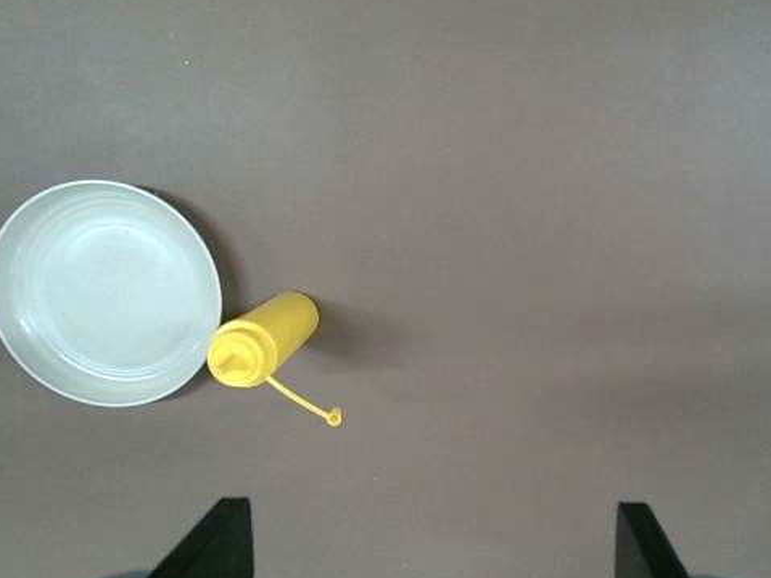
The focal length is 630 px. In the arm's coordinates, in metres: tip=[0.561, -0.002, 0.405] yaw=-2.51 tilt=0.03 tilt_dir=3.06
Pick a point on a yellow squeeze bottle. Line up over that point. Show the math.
Yellow squeeze bottle: at (253, 343)
Going straight down, the gripper lands at: (453, 294)
Error right in the picture ≈ -0.133 m
Error up in the picture ≈ -0.011 m
Picture right, in the arm's axes = (cos(yaw), sin(yaw)) = (cos(-2.51), sin(-2.51)) = (-0.807, -0.590)
Picture up, in the arm's axes = (-sin(yaw), cos(yaw)) = (0.590, -0.807)
Move = error right × picture right + error up × picture up = -0.133 × (-0.807, -0.590) + (-0.011) × (0.590, -0.807) = (0.101, 0.087) m
Target = tip + move = (0.561, -0.002) + (0.101, 0.087) = (0.662, 0.085) m
Length of the move = √(0.101² + 0.087²) = 0.133 m
Lined up already (within 0.02 m)? 0.133 ≥ 0.02, so no
